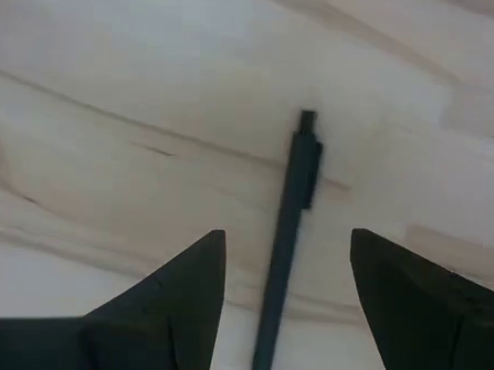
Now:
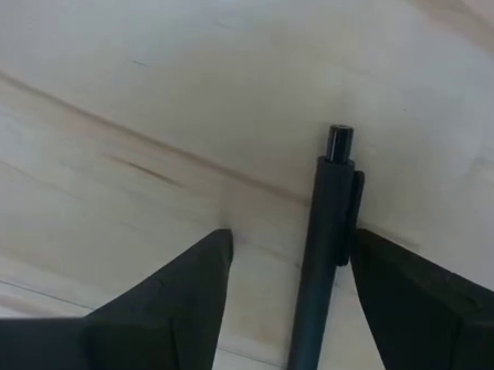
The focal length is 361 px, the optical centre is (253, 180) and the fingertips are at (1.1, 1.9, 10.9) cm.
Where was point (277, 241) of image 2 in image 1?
[253, 194]
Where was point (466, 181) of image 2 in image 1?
[381, 138]
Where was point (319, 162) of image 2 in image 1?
[293, 135]
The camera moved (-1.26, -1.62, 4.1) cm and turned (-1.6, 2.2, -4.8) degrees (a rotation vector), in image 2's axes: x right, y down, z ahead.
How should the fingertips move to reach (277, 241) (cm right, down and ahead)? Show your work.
Same point in image 1: (253, 194)
Lens distortion: small
With the camera's turn undone = (253, 194) rotated by (1.6, -2.2, 4.8) degrees = (238, 183)
Shift in y = 183 - 241 = -58 px
Pixels from centre = 183 - 180 = 3 px
Depth = (focal length * move down - pixels from centre * move ahead) / shift = (361 * (-1.62) - 3 * 4.1) / (-58) = (-584.82 - 12.3) / (-58) = -597.12 / (-58) = 10.3 cm
Right of the camera = (x - centre x) * depth / focal length = (277 - 253) * 10.3 / 361 = 0.7 cm
Down from the camera = (y - centre y) * depth / focal length = (241 - 180) * 10.3 / 361 = 1.7 cm
Offset = (right, down, depth) - fingertips = (0.7, 1.7, 10.3) - (1.1, 1.9, 10.9) = (-0.4, -0.2, -0.6) cm
Between the fingers? yes
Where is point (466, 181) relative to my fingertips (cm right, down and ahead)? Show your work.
Same point in image 1: (381, 138)
Lens distortion: small
With the camera's turn undone = (381, 138) rotated by (1.6, -2.2, 4.8) degrees = (369, 139)
Shift in x = 369 - 466 = -97 px
Pixels from centre = 369 - 253 = 116 px
Depth = (focal length * move right - pixels from centre * move ahead) / shift = (361 * (-1.26) - 116 * 4.1) / (-97) = (-454.86 - 475.6) / (-97) = -930.46 / (-97) = 9.6 cm
Right of the camera = (x - centre x) * depth / focal length = (466 - 253) * 9.6 / 361 = 5.7 cm
Down from the camera = (y - centre y) * depth / focal length = (181 - 180) * 9.6 / 361 = 0.0 cm
Offset = (right, down, depth) - fingertips = (5.7, 0.0, 9.6) - (1.1, 1.9, 10.9) = (4.6, -1.9, -1.3) cm
Between the fingers? no
